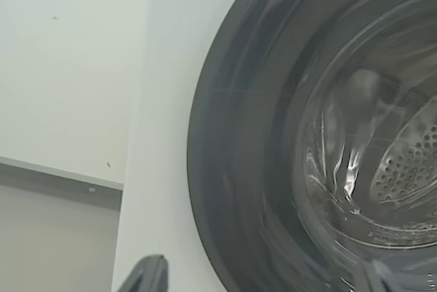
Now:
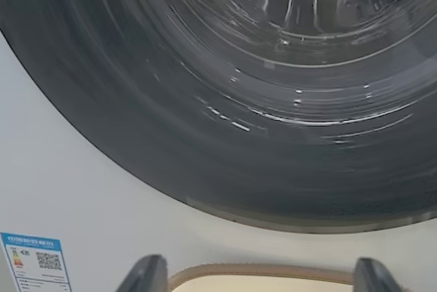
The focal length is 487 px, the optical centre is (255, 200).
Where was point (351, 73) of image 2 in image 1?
[432, 259]
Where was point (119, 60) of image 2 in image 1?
[276, 241]
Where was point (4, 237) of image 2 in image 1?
out of view
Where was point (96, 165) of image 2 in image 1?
out of view
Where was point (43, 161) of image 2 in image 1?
out of view
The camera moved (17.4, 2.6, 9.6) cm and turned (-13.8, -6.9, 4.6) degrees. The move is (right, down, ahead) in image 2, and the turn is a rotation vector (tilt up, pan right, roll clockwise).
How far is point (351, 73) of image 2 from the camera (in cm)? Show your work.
Match in image 1: (432, 259)
Lens distortion: small
Without the rotation = (432, 259) rotated by (13.8, 6.9, -4.6) degrees = (502, 123)
Shift in x = 502 - 351 = 151 px
Pixels from centre = 502 - 255 = 247 px
Depth = (focal length × move right - pixels from centre × move ahead) / shift = (487 × 17.4 - 247 × 9.6) / 151 = (8473.8 - 2371.2) / 151 = 6102.6 / 151 = 40.4 cm
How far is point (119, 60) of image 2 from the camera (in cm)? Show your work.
Match in image 1: (276, 241)
Lens distortion: small
Without the rotation = (276, 241) rotated by (13.8, 6.9, -4.6) degrees = (335, 118)
Shift in x = 335 - 119 = 216 px
Pixels from centre = 335 - 255 = 80 px
Depth = (focal length × move right - pixels from centre × move ahead) / shift = (487 × 17.4 - 80 × 9.6) / 216 = (8473.8 - 768) / 216 = 7705.8 / 216 = 35.7 cm
